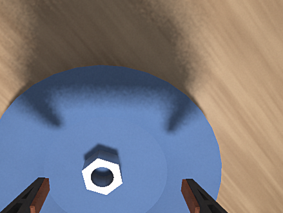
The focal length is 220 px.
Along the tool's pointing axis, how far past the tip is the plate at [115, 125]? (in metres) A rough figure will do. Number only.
0.05
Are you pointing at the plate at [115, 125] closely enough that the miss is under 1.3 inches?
yes
